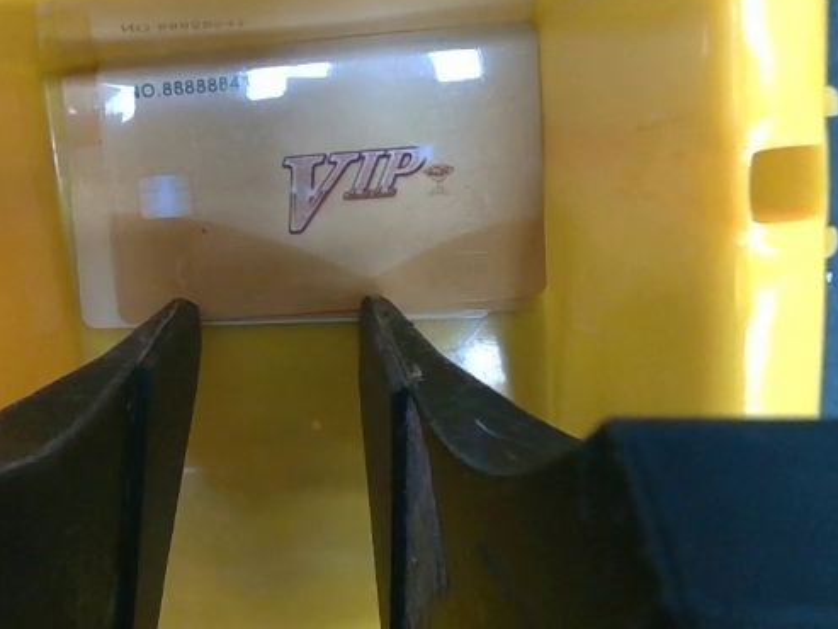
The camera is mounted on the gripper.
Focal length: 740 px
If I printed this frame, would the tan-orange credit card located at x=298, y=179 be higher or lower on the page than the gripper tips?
higher

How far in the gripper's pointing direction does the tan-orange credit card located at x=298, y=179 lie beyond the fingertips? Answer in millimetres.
about 17 millimetres

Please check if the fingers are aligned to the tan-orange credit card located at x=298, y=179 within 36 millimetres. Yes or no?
yes

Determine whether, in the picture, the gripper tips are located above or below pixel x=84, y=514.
above

